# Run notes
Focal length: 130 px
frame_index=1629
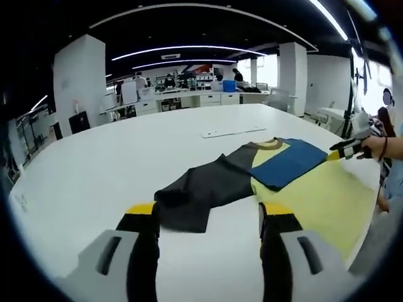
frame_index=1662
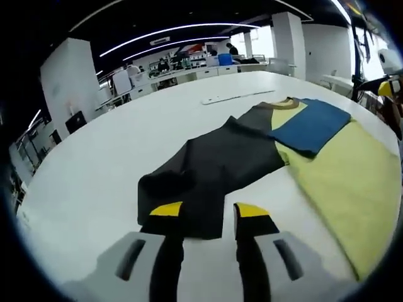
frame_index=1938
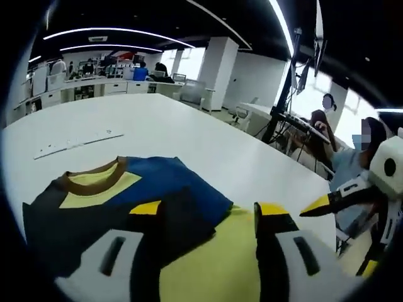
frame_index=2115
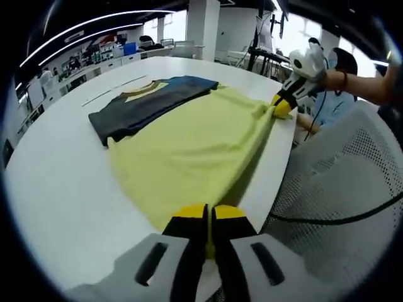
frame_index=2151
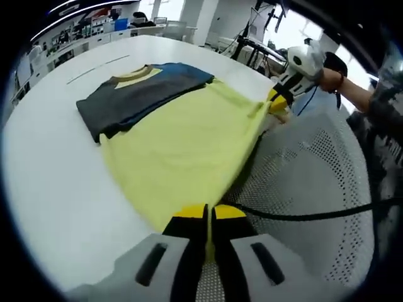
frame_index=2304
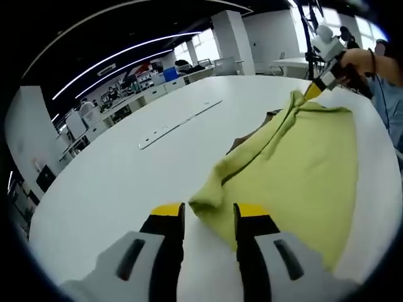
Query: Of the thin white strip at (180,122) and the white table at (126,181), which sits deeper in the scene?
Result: The thin white strip.
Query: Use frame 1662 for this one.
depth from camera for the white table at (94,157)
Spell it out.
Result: One foot.
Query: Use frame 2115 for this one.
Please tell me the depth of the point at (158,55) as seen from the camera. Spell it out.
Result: Eight feet.
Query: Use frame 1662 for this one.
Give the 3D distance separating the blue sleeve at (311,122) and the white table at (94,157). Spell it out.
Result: Two feet.
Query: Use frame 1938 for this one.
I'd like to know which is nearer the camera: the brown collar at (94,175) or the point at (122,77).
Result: The brown collar at (94,175).
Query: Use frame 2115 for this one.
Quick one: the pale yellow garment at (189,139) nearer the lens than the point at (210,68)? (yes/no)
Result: Yes.
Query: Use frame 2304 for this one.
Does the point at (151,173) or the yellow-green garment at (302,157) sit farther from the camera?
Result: The point at (151,173).
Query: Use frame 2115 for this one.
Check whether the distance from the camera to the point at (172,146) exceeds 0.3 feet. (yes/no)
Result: Yes.
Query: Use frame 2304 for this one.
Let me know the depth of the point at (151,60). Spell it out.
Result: Eighteen feet.
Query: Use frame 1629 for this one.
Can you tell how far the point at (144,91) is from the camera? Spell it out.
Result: Six feet.
